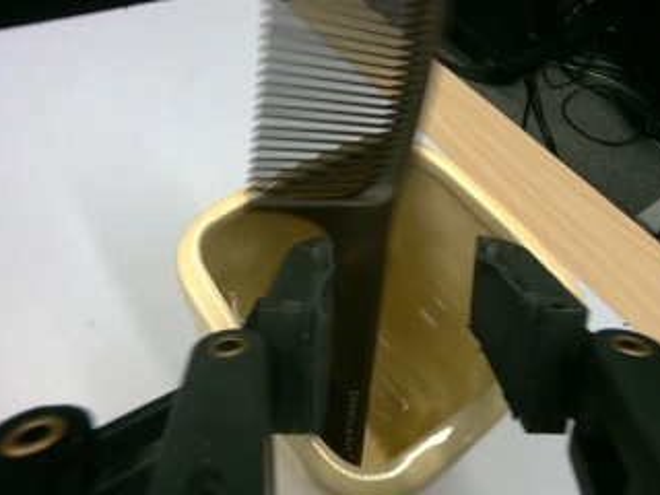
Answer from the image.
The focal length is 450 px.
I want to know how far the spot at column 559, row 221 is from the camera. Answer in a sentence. Along the camera's viewing axis, the spot at column 559, row 221 is 11.6 in out.
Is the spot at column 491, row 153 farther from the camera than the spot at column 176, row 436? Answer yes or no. yes
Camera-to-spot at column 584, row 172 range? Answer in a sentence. The camera is separated from the spot at column 584, row 172 by 49.0 in.
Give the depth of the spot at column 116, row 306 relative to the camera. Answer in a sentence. The camera's distance to the spot at column 116, row 306 comes out to 8.6 in.
